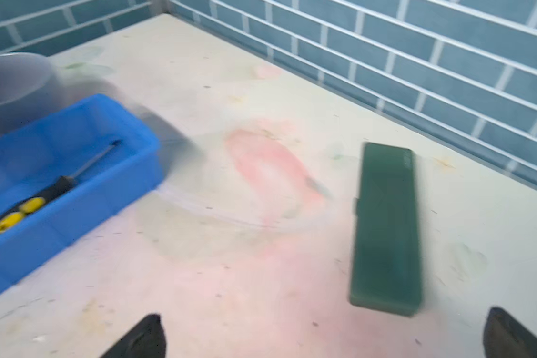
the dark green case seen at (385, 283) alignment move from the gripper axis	0.066 meters to the right, 0.172 meters down
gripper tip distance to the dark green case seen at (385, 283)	0.244 meters
